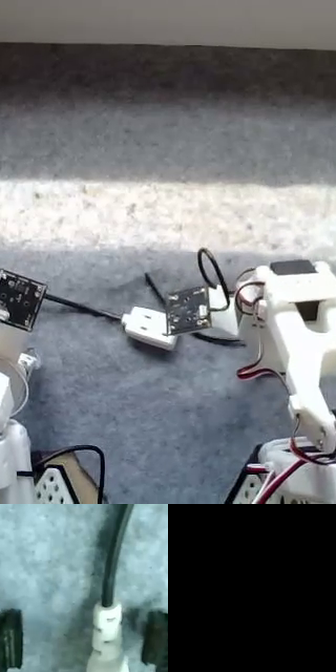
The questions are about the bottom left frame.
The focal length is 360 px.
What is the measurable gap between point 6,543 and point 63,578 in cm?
2.1

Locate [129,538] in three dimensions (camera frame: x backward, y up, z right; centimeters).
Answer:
(-10.5, 1.4, 1.3)

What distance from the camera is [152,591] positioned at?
0.11 metres

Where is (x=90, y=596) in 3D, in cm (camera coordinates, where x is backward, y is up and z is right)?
(-11.7, -0.3, 0.2)

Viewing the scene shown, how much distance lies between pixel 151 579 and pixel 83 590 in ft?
0.07

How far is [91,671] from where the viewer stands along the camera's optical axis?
0.401 ft

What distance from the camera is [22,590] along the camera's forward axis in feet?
0.39

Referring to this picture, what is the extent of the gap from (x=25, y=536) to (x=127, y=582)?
1.34 inches

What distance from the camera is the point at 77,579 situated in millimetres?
114

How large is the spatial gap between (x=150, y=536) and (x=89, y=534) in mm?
17

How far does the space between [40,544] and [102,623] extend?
1.18 inches

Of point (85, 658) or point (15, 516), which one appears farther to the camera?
point (85, 658)

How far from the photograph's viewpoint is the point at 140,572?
11.1 centimetres

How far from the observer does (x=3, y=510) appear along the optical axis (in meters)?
0.10

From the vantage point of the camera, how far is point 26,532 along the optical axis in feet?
0.35

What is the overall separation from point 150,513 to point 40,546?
1.31 inches

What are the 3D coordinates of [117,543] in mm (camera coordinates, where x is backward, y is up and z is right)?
(-103, 13, 9)

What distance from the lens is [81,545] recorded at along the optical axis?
0.11 m

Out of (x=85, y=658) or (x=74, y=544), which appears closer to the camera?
(x=74, y=544)

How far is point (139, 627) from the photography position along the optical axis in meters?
0.12

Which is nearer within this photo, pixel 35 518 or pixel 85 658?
pixel 35 518
